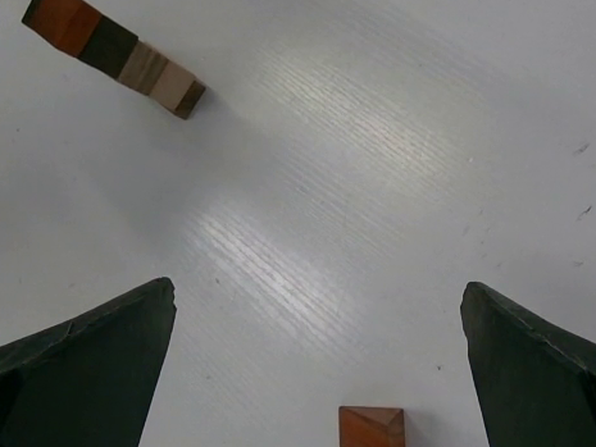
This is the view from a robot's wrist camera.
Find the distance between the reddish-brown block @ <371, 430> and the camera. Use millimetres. around 284 millimetres
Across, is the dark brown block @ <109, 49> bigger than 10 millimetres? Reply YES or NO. YES
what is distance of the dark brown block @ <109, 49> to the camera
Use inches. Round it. around 12 inches
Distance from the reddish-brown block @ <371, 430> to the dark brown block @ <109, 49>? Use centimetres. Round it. around 27 centimetres
